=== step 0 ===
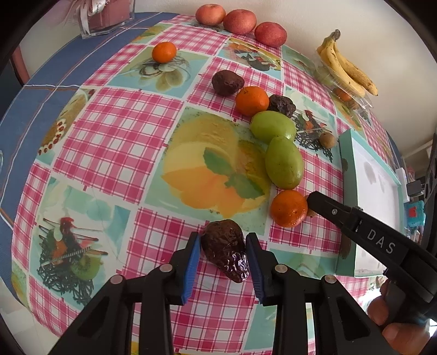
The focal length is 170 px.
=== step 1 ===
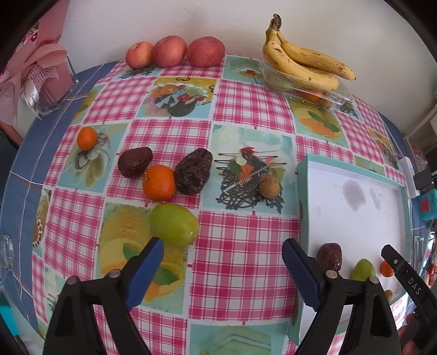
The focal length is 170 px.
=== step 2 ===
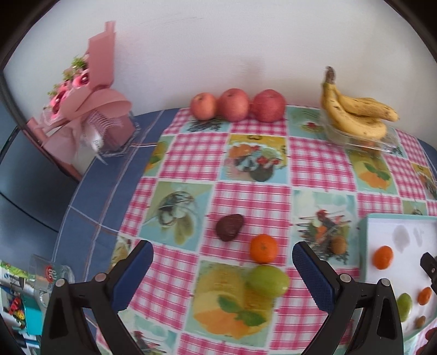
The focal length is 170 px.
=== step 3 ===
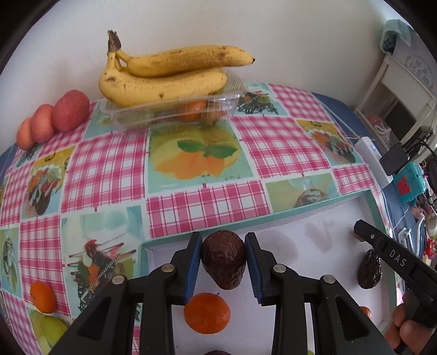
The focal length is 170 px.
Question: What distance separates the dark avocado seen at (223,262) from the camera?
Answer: About 97 mm

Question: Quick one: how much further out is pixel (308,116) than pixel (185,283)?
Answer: About 214 mm

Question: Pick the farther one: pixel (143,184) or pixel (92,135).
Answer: Pixel (92,135)

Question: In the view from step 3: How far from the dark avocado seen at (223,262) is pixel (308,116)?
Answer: About 319 mm

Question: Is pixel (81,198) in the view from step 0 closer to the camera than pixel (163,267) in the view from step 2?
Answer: Yep

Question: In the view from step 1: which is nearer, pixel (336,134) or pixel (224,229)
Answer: Pixel (224,229)

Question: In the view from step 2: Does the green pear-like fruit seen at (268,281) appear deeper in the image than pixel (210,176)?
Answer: Nope

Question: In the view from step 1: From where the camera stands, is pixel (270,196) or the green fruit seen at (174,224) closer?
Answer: The green fruit seen at (174,224)

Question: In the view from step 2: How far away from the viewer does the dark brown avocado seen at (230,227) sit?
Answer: About 218 mm

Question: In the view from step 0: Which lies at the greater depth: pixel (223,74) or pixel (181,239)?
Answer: Pixel (223,74)

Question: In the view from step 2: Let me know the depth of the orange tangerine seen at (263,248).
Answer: About 191 mm

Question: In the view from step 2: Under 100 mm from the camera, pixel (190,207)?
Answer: Nope

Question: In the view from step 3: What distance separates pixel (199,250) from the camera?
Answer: About 104 mm

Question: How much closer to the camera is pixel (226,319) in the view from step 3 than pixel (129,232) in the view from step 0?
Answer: 26 mm

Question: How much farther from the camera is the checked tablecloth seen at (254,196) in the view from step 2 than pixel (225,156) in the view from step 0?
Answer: 95 mm

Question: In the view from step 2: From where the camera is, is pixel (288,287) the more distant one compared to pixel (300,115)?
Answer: Nope

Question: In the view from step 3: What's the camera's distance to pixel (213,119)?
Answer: About 210 mm

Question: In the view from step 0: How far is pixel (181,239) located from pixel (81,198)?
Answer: About 107 mm

